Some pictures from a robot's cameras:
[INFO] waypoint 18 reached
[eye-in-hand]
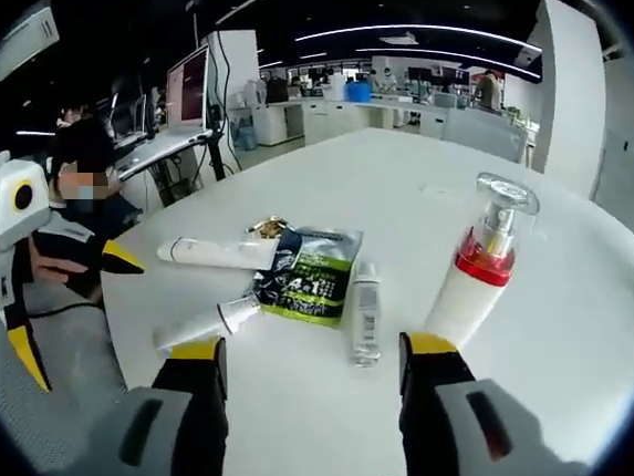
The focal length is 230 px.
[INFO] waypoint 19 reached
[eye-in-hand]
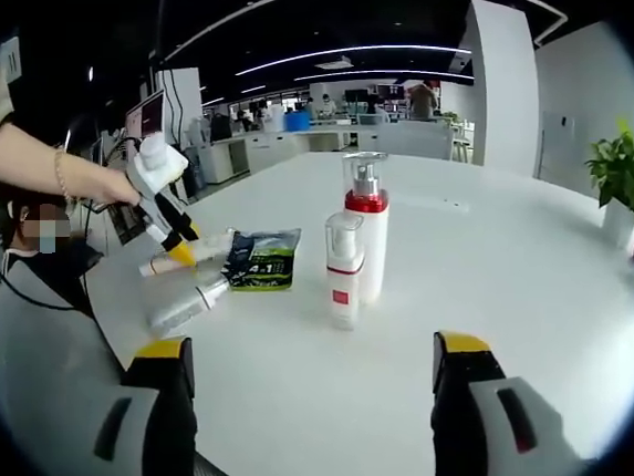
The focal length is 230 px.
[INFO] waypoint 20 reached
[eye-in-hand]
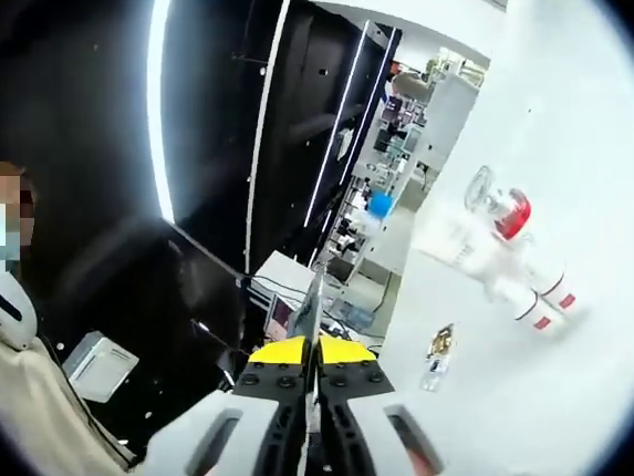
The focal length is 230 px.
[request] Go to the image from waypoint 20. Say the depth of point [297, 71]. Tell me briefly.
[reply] Depth: 2739 mm.
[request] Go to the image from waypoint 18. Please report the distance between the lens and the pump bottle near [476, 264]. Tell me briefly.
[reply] Estimated at 103 mm.
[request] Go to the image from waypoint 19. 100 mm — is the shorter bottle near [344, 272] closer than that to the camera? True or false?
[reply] false
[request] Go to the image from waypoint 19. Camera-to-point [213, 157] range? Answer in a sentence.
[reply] It's about 3254 mm away.
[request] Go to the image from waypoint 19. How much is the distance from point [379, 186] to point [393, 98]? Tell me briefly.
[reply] approx 5105 mm
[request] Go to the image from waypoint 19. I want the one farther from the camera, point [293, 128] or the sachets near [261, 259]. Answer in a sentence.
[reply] The more distant is point [293, 128].
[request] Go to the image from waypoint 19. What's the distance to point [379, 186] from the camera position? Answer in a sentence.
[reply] That's 198 mm.
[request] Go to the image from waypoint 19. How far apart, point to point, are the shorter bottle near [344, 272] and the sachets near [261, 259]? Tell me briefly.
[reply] Estimated: 196 mm.
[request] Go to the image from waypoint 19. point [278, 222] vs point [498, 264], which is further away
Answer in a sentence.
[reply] That's point [278, 222].
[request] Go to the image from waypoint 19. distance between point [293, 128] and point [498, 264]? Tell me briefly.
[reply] Roughly 2903 mm.
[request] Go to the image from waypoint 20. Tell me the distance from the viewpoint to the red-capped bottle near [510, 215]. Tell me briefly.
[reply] Around 135 mm.
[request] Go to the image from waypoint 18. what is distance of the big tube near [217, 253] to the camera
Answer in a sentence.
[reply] Its depth is about 291 mm.
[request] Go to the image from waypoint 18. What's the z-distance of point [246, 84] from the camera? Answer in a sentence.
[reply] It's about 3102 mm away.
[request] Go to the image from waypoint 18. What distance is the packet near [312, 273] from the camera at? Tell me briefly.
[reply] Depth: 276 mm.
